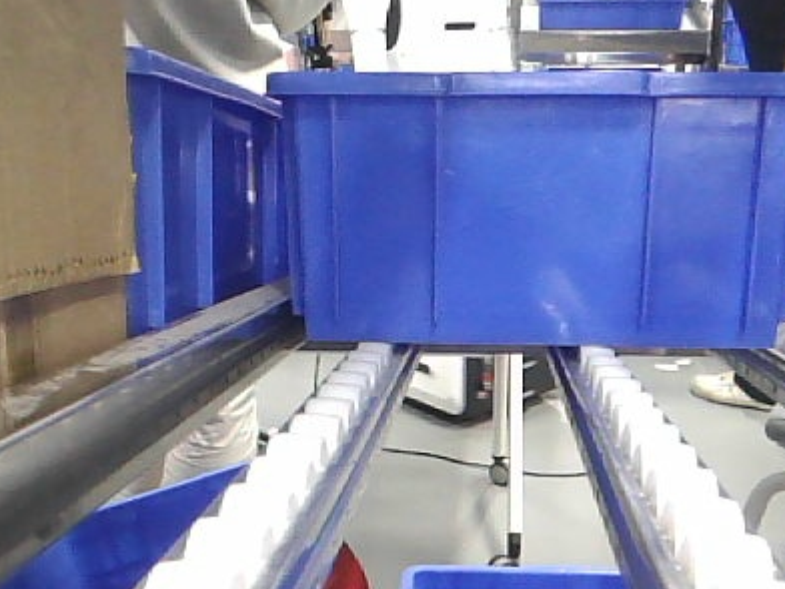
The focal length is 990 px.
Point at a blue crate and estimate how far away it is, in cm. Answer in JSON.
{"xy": [535, 207], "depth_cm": 62.6}
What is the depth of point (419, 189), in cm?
63.5
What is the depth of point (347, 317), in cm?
70.3
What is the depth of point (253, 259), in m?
0.811
